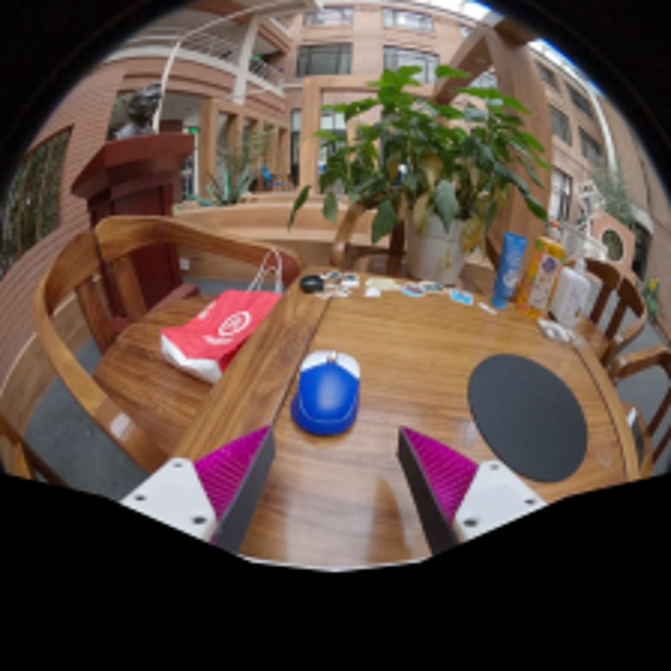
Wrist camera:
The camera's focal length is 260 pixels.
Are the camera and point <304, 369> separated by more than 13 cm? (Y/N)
Y

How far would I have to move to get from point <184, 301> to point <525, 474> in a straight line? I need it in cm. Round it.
Just about 95 cm.

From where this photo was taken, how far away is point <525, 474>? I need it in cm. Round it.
About 18 cm.

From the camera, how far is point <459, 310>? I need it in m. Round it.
I'd estimate 0.44 m.

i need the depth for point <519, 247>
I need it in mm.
About 394 mm.

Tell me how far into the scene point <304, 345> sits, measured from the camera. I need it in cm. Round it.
That's 34 cm.

